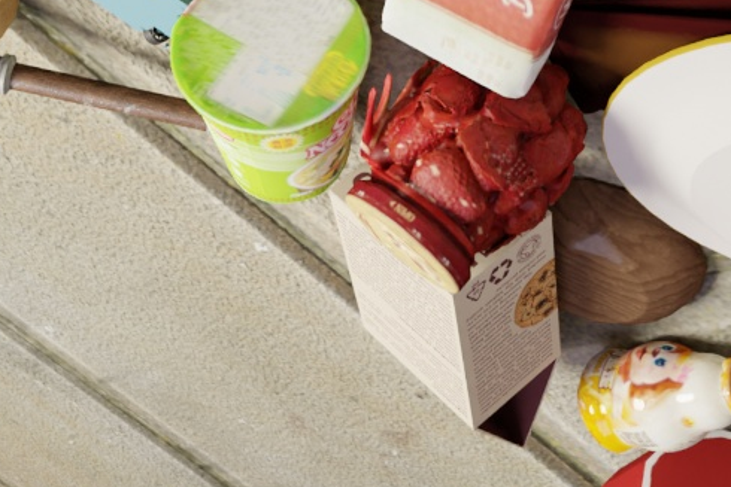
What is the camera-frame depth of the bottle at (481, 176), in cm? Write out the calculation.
Opposite edges: (354, 179), (572, 178)
True size across the view ≈ 10.3 cm
Size in the image = √((572 - 354)² + (179 - 178)²) = 218 px
Focal length ≈ 1370 px
Distance = focal length · true size / size in the image = 1370 · 10.3 / 218 = 64.7 cm
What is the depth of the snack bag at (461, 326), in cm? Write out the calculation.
Opposite edges: (343, 175), (523, 443)
True size across the view ≈ 18.4 cm
Size in the image = √((523 - 343)² + (443 - 175)²) = 323 px
Distance = focal length · true size / size in the image = 1370 · 18.4 / 323 = 78.0 cm
